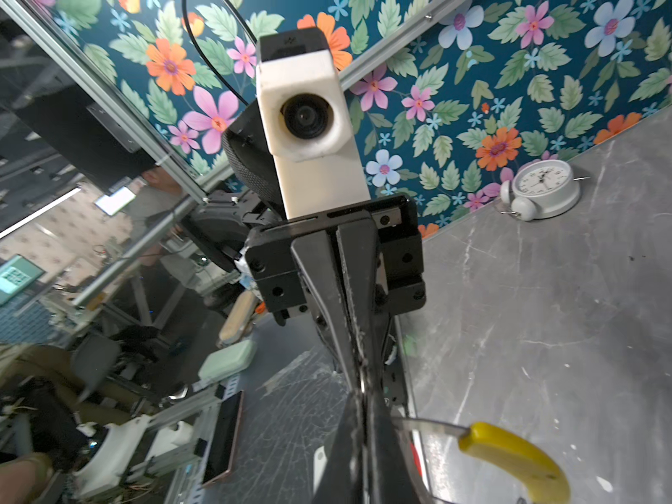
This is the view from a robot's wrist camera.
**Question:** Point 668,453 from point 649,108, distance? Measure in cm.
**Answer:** Roughly 69.2 centimetres in a straight line.

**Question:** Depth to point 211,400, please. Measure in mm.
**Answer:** About 764 millimetres.

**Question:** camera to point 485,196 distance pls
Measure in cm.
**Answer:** Looks like 70.1 centimetres.

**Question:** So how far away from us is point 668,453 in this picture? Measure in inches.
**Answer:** The camera is 10.1 inches from point 668,453.

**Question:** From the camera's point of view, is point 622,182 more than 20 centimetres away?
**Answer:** yes

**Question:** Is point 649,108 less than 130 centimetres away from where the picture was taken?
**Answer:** yes

